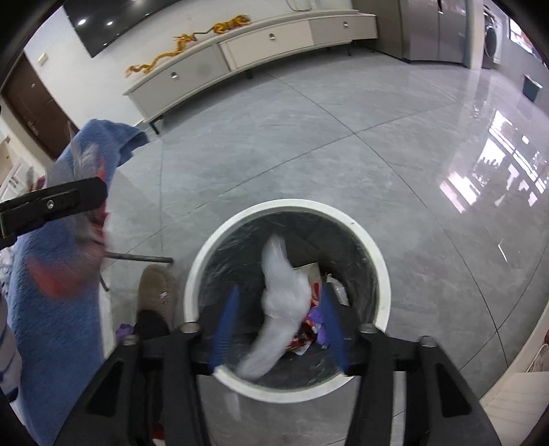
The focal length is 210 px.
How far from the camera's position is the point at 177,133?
1.036 metres

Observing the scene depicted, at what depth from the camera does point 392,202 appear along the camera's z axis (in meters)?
0.512

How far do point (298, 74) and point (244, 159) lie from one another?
809 millimetres

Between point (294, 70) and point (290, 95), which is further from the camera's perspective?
point (294, 70)

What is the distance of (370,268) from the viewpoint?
0.710ft

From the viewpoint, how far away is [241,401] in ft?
1.232

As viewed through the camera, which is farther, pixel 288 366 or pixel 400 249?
pixel 400 249

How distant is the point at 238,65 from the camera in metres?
0.987

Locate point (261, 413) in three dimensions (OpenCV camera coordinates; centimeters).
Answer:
(-3.8, 41.1, 35.3)

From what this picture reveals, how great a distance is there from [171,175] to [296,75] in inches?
37.26

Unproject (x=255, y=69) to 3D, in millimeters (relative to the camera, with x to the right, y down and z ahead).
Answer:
(-175, -1214, 1220)

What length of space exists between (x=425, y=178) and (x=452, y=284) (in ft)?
1.072

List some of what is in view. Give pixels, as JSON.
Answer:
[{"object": "blurred white plastic bag", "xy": [281, 298]}]

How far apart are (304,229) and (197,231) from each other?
451 mm

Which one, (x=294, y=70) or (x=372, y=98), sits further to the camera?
(x=294, y=70)

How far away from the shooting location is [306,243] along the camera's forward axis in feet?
1.064

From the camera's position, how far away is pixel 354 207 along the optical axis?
53.6 cm

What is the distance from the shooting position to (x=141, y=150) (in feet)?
3.652
